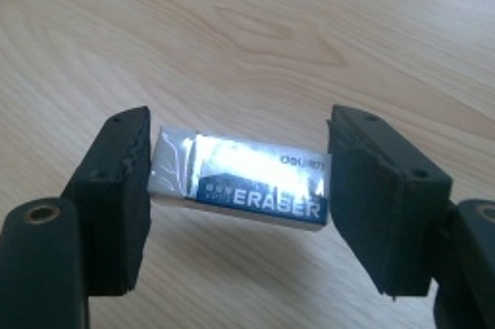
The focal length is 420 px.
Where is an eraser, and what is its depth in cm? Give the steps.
Position in the image: (239, 181)
Edge pixels: (152, 164), (328, 193)
Size in pixels = sqrt((328 - 152)^2 + (193 - 164)^2) = 178 px
Actual size ≈ 3.6 cm
Distance from the camera = focal length * actual size / size in pixels = 420 * 3.6 / 178 = 8.5 cm
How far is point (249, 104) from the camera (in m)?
0.164
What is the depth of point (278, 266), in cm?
13.6
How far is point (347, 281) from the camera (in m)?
0.132
